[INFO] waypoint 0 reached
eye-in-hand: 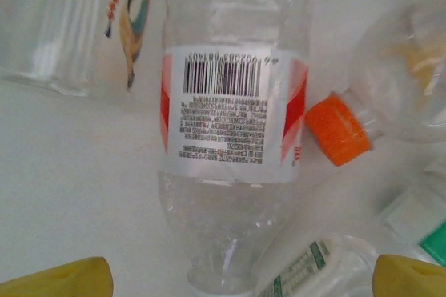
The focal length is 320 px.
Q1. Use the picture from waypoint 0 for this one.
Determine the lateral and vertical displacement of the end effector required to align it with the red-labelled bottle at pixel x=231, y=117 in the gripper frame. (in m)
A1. 0.003 left; 0.035 up

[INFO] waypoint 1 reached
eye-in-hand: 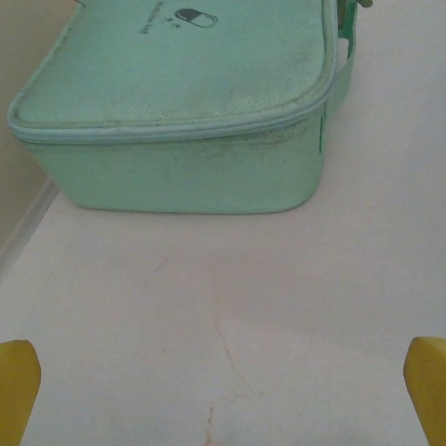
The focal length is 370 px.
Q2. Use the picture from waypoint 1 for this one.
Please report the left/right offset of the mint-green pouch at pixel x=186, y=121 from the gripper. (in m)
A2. 0.019 left

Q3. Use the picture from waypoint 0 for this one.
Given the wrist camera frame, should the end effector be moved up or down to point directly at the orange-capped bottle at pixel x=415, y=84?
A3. up

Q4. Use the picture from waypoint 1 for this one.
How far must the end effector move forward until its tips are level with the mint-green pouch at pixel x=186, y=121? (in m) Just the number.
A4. 0.147

